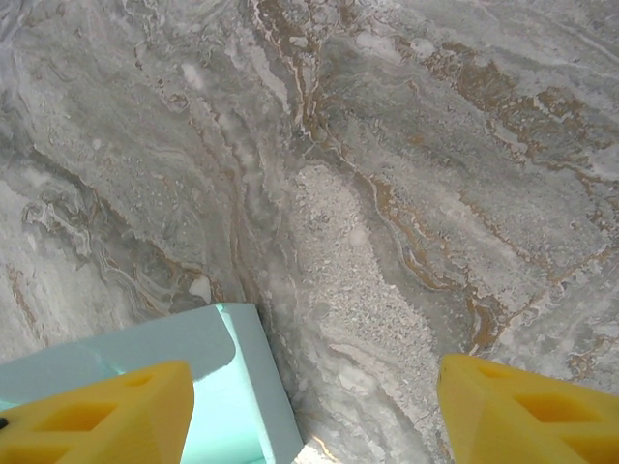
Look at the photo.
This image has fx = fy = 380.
How far away from the viewer does the point at x=360, y=199 sit? (Unit: inches)
Answer: 10.1
Tell me how far into the scene the point at x=311, y=259 sits, measured from the camera. (Unit: inches)
Answer: 10.4
Assess if the point at x=563, y=384 is at a larger distance from the camera than the point at x=501, y=172. Return a boolean.
Answer: false
Can you tell me whether the point at x=51, y=334 or the point at x=510, y=204 is closer to the camera?
Answer: point at x=510, y=204
Would you say the point at x=434, y=222 sits under 20 in away from the camera? Return a boolean.
Answer: true
